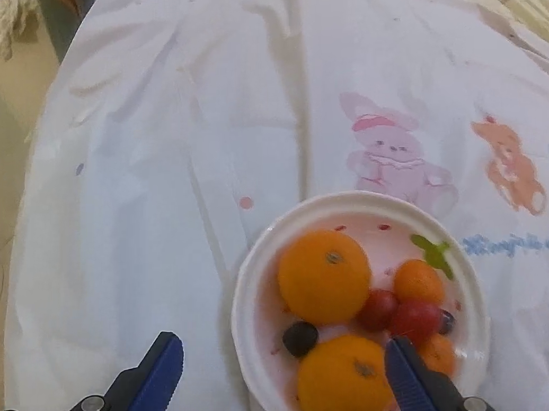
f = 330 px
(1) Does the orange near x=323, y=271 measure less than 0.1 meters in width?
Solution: yes
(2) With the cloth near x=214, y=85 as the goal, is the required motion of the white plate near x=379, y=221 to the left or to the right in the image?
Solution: left
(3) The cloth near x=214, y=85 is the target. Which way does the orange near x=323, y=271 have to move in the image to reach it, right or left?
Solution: left
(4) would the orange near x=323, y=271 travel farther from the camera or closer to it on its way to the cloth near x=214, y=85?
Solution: farther
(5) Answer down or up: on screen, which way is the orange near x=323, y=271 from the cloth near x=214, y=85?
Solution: down
